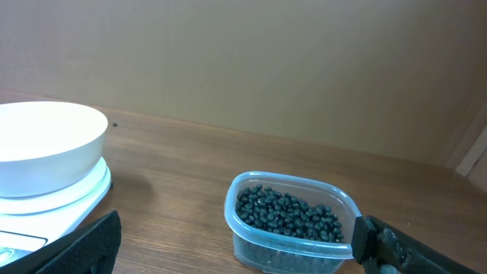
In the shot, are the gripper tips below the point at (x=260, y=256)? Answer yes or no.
No.
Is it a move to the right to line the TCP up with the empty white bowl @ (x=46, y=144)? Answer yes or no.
No.
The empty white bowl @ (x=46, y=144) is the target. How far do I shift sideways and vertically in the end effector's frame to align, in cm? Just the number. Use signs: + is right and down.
-29.4, 9.3
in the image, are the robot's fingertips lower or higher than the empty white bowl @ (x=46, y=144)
Lower.
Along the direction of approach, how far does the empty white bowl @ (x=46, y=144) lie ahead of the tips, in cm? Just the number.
25.4
